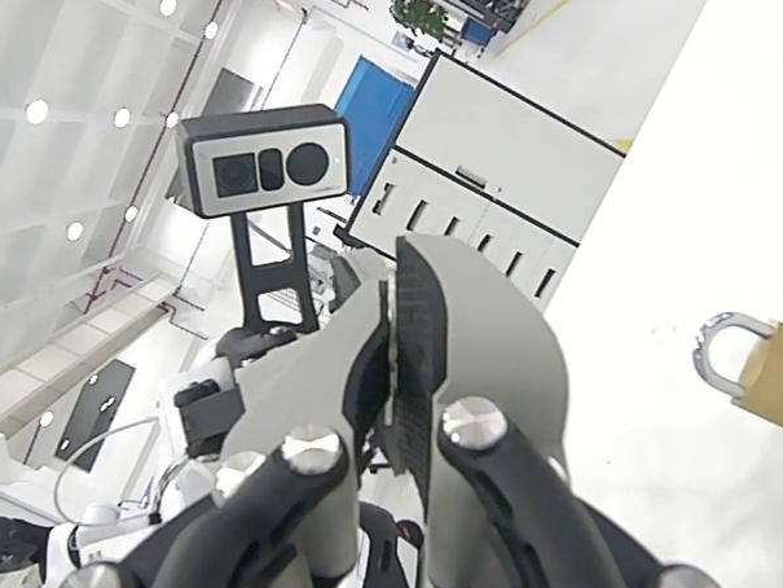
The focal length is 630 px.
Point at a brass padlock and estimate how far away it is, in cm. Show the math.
Position in the image: (771, 376)
Endpoints: (738, 407), (777, 323)
Span in the image = √((777 − 738)² + (407 − 323)²) = 93 px
True span ≈ 4.2 cm
Depth = focal length × true span ÷ span in the image = 630 × 4.2 ÷ 93 = 28.5 cm
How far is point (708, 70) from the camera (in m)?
0.516
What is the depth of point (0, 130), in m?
4.339
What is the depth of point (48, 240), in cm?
555.4
